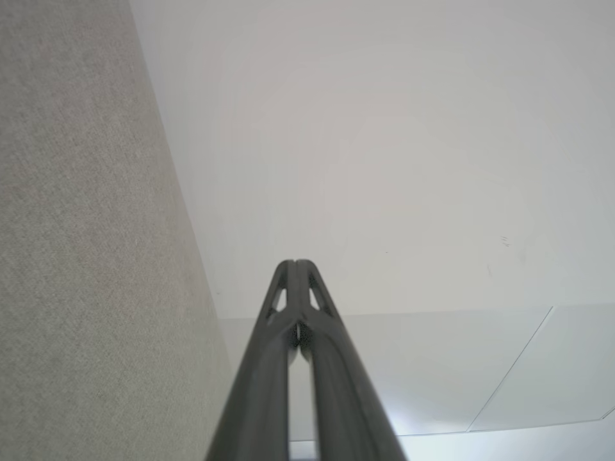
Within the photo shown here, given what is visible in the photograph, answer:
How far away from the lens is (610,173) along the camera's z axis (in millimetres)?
550

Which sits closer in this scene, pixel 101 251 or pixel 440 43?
pixel 101 251

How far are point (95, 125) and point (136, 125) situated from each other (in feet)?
0.228

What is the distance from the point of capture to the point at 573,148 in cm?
52.0

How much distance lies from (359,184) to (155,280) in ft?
1.233

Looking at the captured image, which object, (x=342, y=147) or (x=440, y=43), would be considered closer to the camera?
(x=440, y=43)

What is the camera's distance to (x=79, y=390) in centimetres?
19.5

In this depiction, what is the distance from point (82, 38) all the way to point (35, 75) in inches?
2.63

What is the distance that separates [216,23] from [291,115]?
165mm

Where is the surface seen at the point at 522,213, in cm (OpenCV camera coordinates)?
(39.9, -3.2, 59.1)

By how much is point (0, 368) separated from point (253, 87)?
0.439 metres

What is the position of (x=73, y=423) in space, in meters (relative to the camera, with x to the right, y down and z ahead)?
(-0.147, 0.122, 0.190)

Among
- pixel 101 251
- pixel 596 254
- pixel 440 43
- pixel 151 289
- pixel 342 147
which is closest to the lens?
pixel 101 251

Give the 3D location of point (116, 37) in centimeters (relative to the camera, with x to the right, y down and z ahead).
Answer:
(-16.8, -17.0, 26.1)

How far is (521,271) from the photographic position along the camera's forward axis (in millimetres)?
675

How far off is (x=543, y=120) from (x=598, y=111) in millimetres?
90

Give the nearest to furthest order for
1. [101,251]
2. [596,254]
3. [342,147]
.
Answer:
[101,251] < [342,147] < [596,254]

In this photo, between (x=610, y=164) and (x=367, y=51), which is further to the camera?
(x=610, y=164)

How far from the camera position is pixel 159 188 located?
32.7 cm

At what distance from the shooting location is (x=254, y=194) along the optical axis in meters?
0.574

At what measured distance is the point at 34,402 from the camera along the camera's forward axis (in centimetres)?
16.3

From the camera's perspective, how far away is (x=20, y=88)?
0.156m

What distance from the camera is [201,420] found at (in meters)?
0.412
